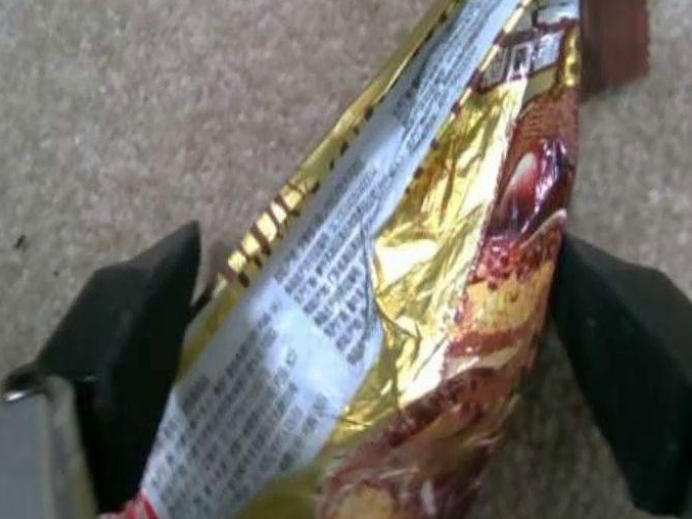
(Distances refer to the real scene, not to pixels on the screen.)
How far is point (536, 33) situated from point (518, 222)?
3.3 cm

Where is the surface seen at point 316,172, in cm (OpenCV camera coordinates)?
(-0.8, -1.7, 12.5)

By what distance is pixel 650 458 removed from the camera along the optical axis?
0.309ft

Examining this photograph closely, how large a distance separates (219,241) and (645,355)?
0.358ft

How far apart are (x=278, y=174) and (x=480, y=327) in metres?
0.068

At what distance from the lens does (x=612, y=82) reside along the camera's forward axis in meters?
0.137

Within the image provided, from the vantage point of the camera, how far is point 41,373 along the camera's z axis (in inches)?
3.24

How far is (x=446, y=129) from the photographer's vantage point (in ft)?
0.381

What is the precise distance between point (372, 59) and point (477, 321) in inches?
2.77

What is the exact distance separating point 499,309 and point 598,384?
2.4 cm

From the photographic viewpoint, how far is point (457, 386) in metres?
0.108

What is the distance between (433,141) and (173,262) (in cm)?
6.4

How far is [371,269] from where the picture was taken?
11.7 cm

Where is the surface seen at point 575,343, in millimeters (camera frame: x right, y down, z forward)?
(53, 14, 117)

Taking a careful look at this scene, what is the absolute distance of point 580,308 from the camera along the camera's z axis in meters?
0.115

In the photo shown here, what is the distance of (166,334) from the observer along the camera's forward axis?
0.111 metres

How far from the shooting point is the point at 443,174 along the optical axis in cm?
11.5

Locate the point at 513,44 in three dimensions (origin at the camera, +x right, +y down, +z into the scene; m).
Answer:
(0.038, -0.037, 0.114)
